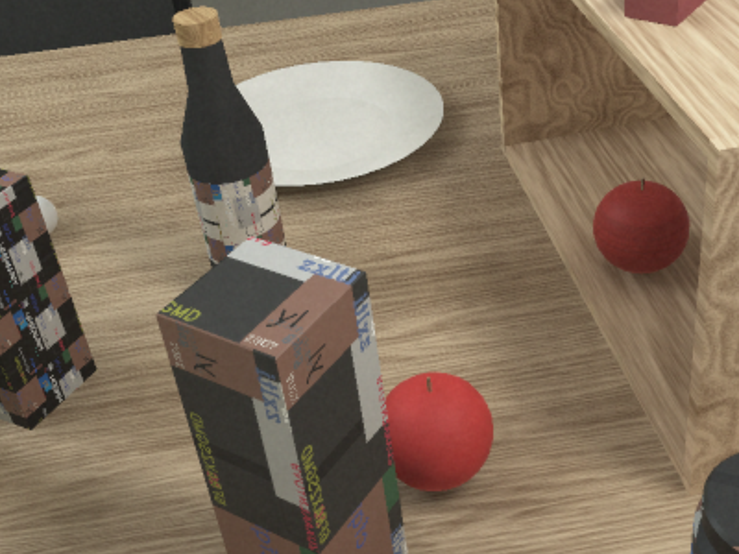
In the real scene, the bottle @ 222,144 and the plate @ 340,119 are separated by 32.4 cm, point to point.
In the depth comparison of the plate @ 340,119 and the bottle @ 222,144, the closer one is the bottle.
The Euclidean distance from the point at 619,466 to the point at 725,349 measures 12.7 cm.
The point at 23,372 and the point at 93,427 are 6.0 cm apart.
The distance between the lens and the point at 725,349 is 56.0 cm.
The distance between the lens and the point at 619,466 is 65.3 cm.
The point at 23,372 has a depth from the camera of 72.6 cm.
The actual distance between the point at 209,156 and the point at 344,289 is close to 29.3 cm.
